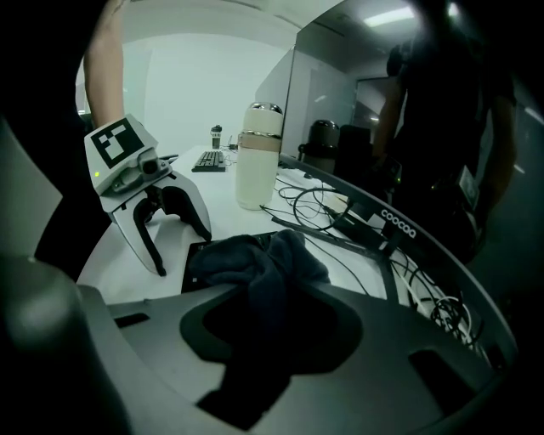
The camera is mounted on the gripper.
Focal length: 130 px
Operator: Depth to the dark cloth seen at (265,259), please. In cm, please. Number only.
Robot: 9.8
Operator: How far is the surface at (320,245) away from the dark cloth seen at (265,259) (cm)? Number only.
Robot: 14.3
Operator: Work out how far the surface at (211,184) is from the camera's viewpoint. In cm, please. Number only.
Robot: 36.5
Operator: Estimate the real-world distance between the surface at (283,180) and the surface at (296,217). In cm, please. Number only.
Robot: 26.9
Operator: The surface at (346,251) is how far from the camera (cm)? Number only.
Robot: 20.4
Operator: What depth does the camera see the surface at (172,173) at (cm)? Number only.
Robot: 15.4
